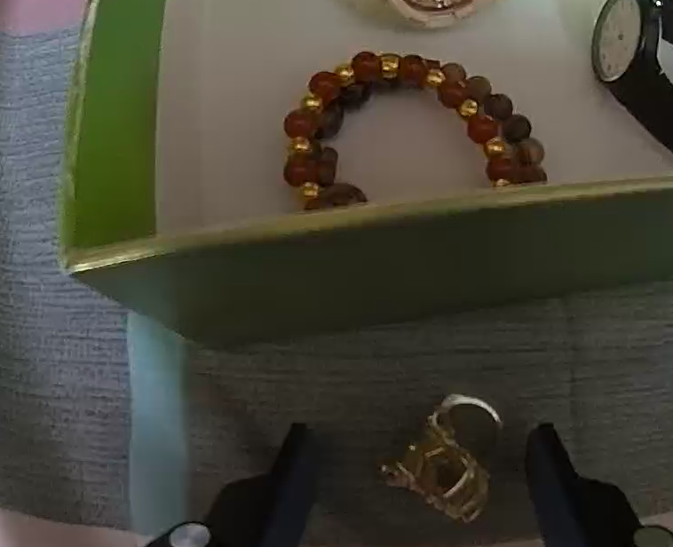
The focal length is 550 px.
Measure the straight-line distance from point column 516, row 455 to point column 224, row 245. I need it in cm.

9.4cm

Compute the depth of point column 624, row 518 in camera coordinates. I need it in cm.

About 7.6cm from the camera.

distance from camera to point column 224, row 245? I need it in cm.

6.4cm.

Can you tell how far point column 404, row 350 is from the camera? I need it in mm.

About 130mm from the camera.

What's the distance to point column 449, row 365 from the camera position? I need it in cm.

12.9cm.

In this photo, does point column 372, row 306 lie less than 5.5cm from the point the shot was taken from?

No

